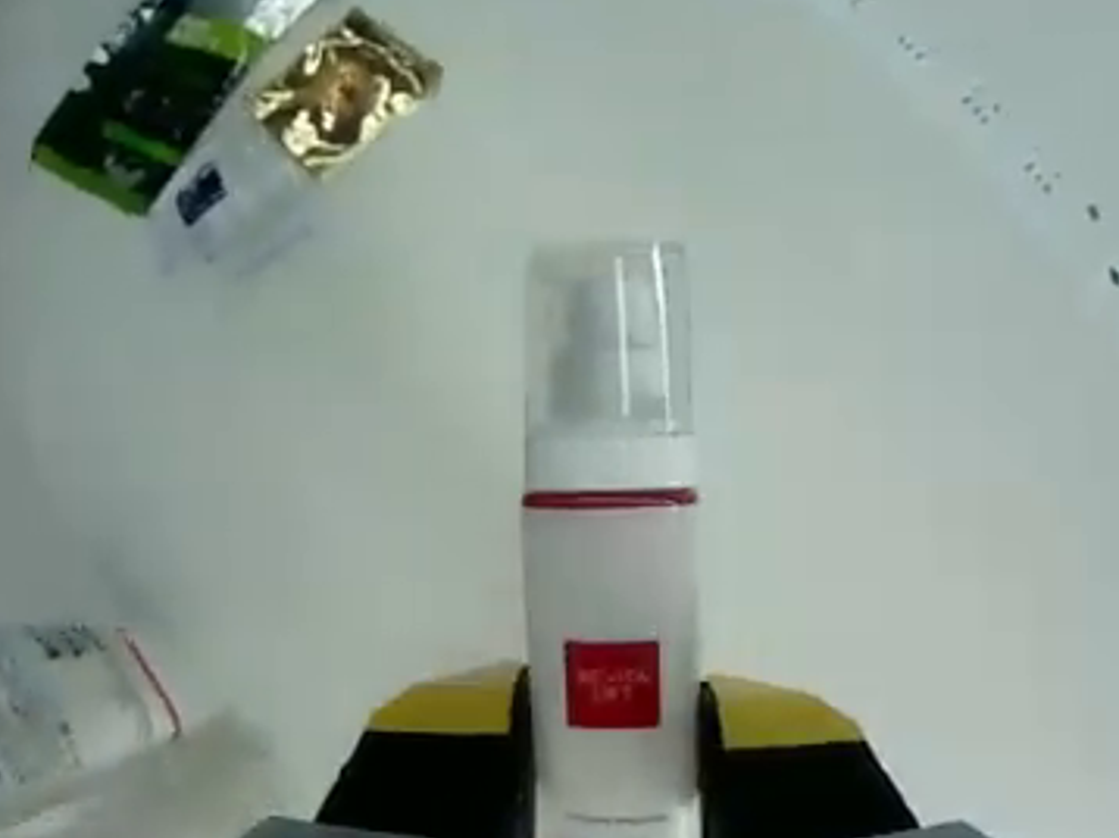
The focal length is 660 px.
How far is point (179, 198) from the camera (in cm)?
20.8
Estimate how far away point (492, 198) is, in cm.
21.9
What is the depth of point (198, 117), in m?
0.217
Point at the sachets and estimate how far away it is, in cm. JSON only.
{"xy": [167, 73], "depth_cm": 22.2}
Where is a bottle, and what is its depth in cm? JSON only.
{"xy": [611, 570], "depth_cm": 10.0}
